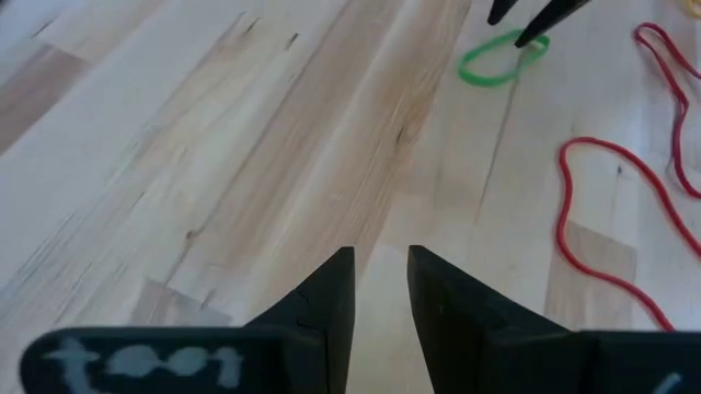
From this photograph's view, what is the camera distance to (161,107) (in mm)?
185

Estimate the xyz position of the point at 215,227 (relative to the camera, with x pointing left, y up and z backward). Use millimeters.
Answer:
(64, -12, -164)

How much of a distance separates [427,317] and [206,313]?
0.102 metres

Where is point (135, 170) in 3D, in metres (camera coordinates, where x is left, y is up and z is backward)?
(0.104, 0.015, -0.169)

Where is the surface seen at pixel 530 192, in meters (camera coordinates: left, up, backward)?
(-0.099, 0.005, -0.197)

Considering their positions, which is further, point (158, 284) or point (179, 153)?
point (179, 153)

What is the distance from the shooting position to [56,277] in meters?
0.146

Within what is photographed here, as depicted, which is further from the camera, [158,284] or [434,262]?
[158,284]

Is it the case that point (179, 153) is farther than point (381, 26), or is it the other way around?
point (381, 26)

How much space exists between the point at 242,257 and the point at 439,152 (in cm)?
11.8

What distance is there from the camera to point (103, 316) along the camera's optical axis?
0.468ft

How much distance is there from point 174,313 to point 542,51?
0.276 meters

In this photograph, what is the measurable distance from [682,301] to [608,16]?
0.221 m

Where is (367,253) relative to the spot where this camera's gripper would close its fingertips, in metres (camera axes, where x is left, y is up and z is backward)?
(0.003, -0.006, -0.060)

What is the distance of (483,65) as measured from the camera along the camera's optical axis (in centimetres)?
23.3

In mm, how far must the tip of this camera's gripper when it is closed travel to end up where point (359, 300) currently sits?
57

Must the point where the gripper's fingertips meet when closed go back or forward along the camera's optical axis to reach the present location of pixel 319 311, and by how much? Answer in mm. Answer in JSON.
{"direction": "back", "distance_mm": 44}

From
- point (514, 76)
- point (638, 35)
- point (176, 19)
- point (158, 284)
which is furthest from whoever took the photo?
point (638, 35)

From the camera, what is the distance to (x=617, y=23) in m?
0.275

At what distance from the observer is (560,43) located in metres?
0.254

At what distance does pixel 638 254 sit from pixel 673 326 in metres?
0.037

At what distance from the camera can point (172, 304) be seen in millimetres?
148

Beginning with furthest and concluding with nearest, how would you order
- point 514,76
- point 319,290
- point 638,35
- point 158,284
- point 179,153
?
point 638,35 > point 514,76 > point 179,153 > point 158,284 > point 319,290

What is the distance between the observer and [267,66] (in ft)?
0.677

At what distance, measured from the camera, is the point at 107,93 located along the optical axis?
0.184m

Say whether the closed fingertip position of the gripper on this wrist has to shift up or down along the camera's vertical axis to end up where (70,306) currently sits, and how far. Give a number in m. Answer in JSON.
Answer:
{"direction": "down", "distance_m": 0.024}
